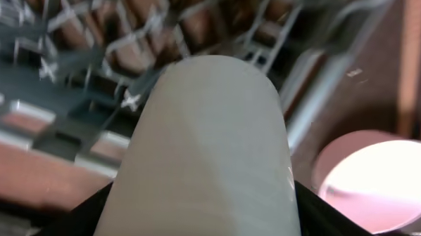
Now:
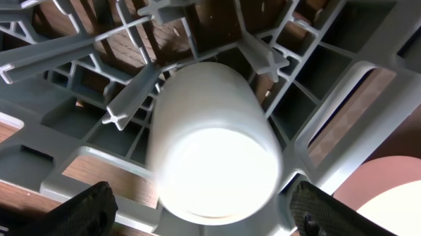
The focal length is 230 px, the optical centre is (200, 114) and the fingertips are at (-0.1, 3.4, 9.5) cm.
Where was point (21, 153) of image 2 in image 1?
[57, 136]
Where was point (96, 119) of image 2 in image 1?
[108, 114]
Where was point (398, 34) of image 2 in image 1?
[330, 27]
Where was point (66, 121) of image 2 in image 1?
[83, 117]
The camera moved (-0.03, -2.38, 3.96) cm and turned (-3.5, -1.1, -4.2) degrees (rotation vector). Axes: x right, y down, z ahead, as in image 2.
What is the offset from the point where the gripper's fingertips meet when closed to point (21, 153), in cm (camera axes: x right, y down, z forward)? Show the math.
In image 1: (57, 136)
Lens distortion: small
With the camera's turn undone = (57, 136) rotated by (3.5, 1.1, 4.2) degrees = (63, 112)
Disparity in x = 63 - 21 = 42 px
Pixels from centre = 63 - 200 = -137 px
Depth = (focal length * move right - pixels from centre * move ahead) / disparity = (230 * (-0.03) - (-137) * 3.96) / 42 = (-6.9 - (-542.52)) / 42 = 535.62 / 42 = 12.8 cm
Right of the camera = (x - centre x) * depth / focal length = (21 - 200) * 12.8 / 230 = -10.0 cm
Down from the camera = (y - centre y) * depth / focal length = (153 - 114) * 12.8 / 230 = 2.2 cm
From the fingertips = (right, down, depth) - fingertips = (-10.0, 2.2, 12.8) - (-0.1, 3.4, 9.5) = (-9.9, -1.2, 3.3) cm
If I closed now, would that point be between the fingertips? no
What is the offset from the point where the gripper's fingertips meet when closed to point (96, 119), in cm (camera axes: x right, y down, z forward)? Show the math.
In image 1: (108, 114)
Lens distortion: small
With the camera's turn undone = (108, 114) rotated by (3.5, 1.1, 4.2) degrees = (114, 93)
Disparity in y = 93 - 119 = -26 px
Pixels from centre = 93 - 114 = -21 px
Depth = (focal length * move down - pixels from centre * move ahead) / disparity = (230 * (-2.38) - (-21) * 3.96) / (-26) = (-547.4 - (-83.16)) / (-26) = -464.24 / (-26) = 17.9 cm
Right of the camera ≈ -8.2 cm
Down from the camera ≈ 0.4 cm
From the fingertips = (right, down, depth) - fingertips = (-8.2, 0.4, 17.9) - (-0.1, 3.4, 9.5) = (-8.1, -3.0, 8.4) cm
If I closed now, would that point be between the fingertips? no
